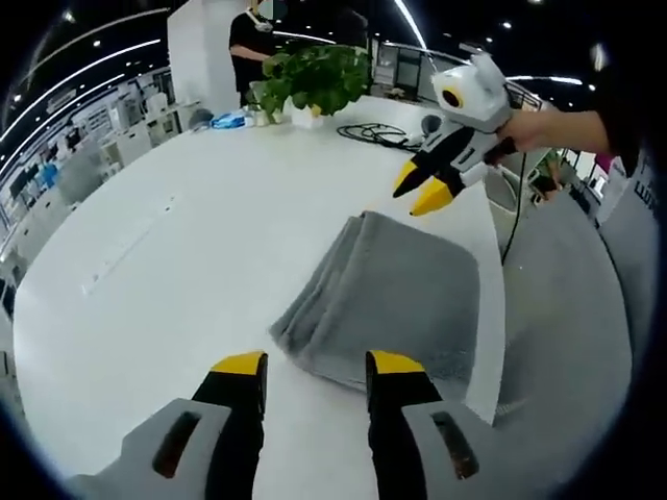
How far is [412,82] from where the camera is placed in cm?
407.2

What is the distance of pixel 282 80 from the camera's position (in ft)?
1.613

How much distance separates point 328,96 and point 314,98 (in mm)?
44

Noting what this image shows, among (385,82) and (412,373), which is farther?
(385,82)

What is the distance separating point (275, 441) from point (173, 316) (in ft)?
0.587

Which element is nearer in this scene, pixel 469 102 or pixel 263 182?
pixel 469 102

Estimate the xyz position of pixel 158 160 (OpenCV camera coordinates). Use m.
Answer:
(-0.571, -0.320, 0.543)

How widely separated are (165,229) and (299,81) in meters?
0.531

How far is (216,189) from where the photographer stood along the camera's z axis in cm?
38.7

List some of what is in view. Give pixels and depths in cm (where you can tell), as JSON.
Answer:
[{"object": "towel", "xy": [392, 297]}, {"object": "coiled black cable", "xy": [373, 132]}, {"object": "white desk", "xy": [198, 241], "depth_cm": 29.2}, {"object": "potted plant", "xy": [313, 78], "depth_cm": 48.8}]

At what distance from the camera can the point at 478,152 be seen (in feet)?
0.547

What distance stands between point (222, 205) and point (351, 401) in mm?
350

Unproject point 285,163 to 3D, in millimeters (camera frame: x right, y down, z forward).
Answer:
(-92, -204, 457)

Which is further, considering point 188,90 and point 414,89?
point 414,89

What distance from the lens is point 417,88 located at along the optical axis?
4109 millimetres

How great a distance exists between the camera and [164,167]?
19.51 inches

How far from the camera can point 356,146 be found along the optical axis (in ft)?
1.779

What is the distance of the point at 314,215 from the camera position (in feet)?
1.094
